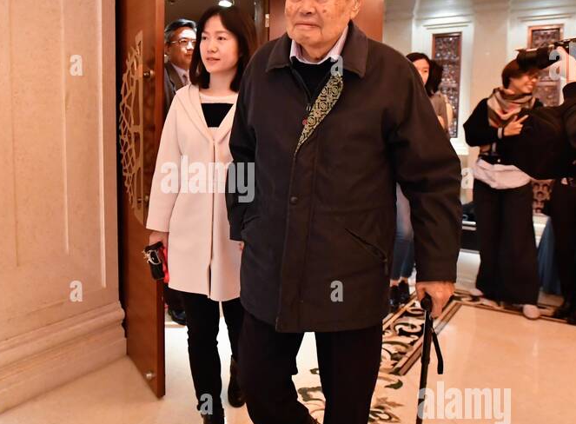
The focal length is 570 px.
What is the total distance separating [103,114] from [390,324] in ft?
6.80

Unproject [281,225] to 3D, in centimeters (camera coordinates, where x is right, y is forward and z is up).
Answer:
(-2, 142, -3)

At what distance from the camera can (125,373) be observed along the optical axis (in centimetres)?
270

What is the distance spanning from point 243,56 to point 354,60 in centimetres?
66

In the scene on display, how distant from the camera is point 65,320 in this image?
8.44 ft

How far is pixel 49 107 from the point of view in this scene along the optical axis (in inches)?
95.5

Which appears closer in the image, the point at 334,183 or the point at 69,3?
the point at 334,183

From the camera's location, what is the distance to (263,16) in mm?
4830

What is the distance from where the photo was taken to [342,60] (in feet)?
4.53

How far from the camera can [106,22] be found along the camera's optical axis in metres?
2.68

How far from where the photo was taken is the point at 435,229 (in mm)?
1416

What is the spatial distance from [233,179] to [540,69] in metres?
1.15

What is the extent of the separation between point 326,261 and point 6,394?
5.51 ft

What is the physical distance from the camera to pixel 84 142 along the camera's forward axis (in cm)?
263

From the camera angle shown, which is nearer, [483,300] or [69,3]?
[69,3]

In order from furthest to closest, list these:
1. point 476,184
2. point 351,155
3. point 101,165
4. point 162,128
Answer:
1. point 476,184
2. point 101,165
3. point 162,128
4. point 351,155

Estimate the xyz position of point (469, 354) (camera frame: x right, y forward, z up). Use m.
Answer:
(0.93, 3.13, -0.75)

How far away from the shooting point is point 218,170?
1.86 m

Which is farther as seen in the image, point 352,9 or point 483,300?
point 483,300

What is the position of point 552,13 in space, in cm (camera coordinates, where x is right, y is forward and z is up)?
(281, 664, 214)

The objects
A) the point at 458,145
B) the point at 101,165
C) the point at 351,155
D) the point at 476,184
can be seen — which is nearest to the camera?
the point at 351,155

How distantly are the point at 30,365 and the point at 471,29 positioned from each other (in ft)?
20.7

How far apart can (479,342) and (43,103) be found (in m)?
2.61
